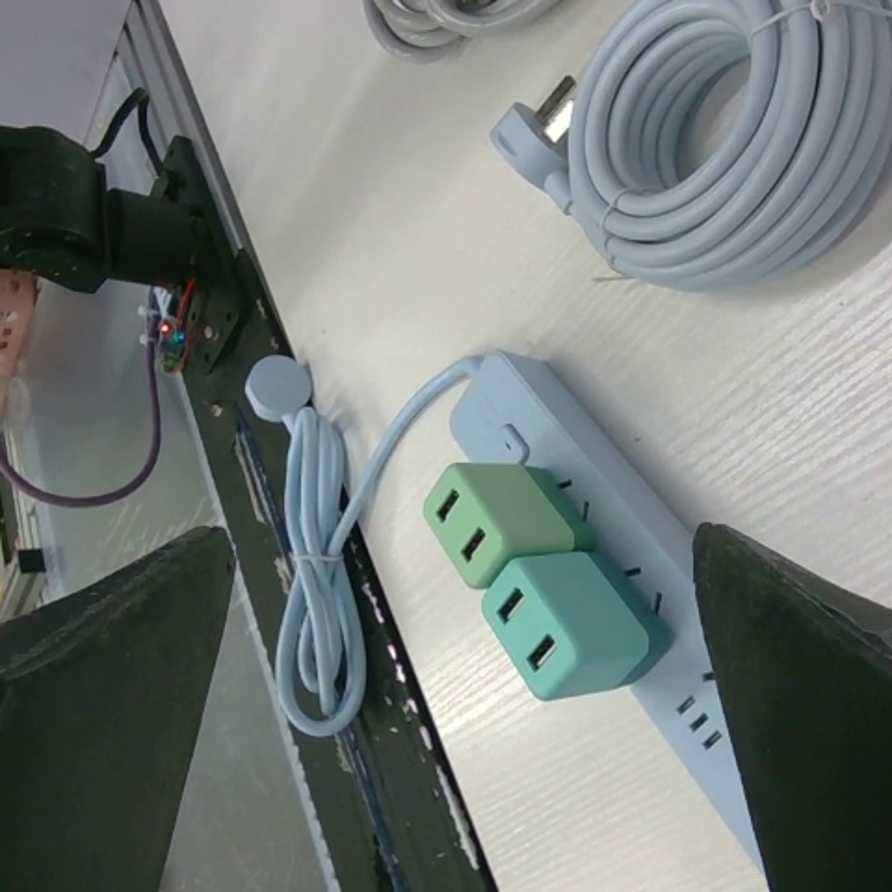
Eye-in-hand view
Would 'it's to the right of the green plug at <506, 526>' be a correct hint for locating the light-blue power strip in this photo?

Yes.

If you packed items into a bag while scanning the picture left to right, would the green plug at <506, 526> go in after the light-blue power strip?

No.

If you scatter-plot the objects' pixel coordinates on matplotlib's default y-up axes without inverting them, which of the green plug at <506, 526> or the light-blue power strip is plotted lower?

The green plug.

